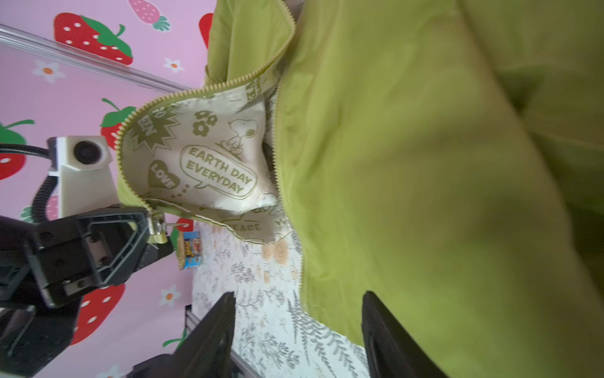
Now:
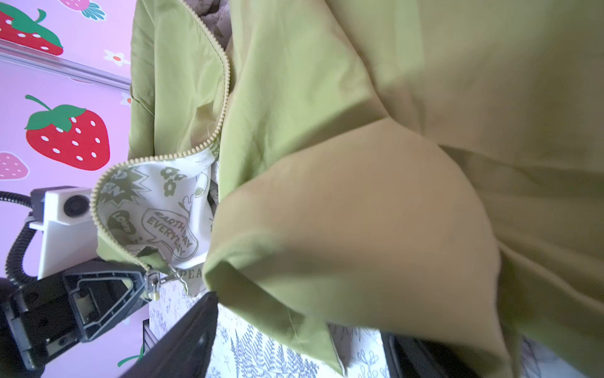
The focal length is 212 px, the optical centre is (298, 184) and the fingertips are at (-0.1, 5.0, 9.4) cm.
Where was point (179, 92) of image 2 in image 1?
[249, 61]
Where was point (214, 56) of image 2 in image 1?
[284, 27]
